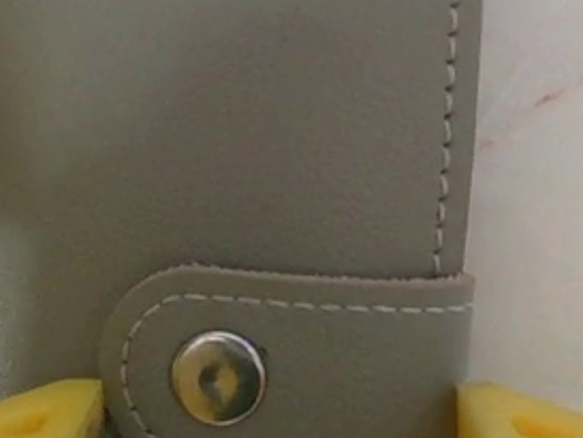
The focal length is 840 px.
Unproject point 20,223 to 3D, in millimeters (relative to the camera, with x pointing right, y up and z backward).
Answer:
(-29, 0, -91)

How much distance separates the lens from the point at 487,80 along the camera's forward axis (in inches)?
3.91

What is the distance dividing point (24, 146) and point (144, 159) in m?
0.013

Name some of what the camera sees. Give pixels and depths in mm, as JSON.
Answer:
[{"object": "card holder", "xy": [124, 80], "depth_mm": 87}]

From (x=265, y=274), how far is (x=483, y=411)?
0.083 feet

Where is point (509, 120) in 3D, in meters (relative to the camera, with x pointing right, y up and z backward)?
(0.026, 0.012, -0.100)

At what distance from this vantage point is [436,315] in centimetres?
9.0

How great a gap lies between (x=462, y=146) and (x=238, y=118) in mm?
24

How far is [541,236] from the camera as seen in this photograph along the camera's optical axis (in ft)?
0.341

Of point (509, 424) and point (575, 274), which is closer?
point (509, 424)

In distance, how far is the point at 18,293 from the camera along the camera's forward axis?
93 mm

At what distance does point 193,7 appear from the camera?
0.085 meters

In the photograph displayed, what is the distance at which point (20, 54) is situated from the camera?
0.284 feet

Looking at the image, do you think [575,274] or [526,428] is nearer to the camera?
[526,428]

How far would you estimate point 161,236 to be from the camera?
9.0 cm

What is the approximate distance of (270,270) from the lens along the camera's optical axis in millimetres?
91
